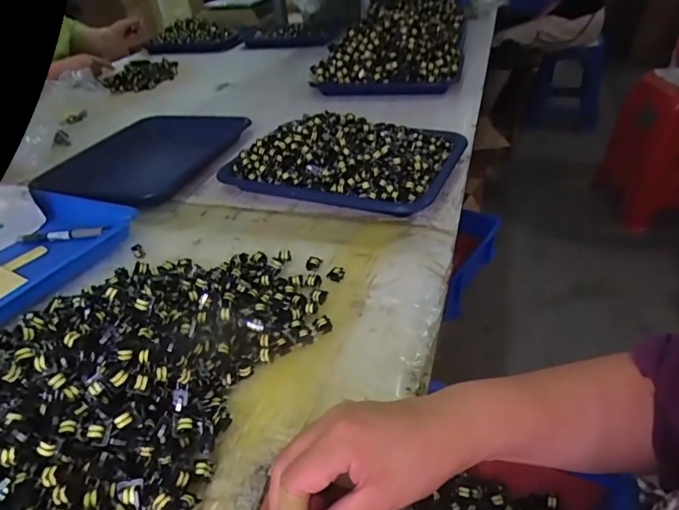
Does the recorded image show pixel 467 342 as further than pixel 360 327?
Yes

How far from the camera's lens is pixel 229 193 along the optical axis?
710mm

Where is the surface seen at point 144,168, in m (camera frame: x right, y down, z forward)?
(-0.332, -0.146, 0.781)

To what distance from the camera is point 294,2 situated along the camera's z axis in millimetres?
1864

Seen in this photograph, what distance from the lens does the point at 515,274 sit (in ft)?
3.993

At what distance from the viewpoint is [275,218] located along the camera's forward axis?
0.625 meters

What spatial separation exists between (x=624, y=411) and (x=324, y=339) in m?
0.227

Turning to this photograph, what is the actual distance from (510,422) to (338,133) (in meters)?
0.472

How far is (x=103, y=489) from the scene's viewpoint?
27.9 centimetres

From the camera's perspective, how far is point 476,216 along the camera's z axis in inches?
37.81

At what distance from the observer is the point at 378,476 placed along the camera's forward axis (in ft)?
0.835

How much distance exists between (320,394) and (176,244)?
11.56 inches

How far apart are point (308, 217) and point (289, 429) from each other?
13.50 inches

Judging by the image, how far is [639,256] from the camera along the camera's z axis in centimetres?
146.5

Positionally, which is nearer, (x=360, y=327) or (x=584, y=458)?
(x=584, y=458)

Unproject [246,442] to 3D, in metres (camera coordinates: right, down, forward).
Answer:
(-0.066, 0.134, 0.328)

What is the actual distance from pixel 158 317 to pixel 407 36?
87.4 cm

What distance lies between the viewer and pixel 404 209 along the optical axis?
1.883 ft

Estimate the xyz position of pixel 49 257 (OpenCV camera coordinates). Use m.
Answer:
(-0.344, 0.003, 0.545)

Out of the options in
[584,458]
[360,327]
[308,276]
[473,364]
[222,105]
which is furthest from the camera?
[473,364]

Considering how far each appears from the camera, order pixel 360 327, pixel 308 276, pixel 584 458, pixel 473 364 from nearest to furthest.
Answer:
pixel 584 458, pixel 360 327, pixel 308 276, pixel 473 364

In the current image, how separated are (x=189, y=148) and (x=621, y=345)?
4.342 ft

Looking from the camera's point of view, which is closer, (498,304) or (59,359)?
(59,359)
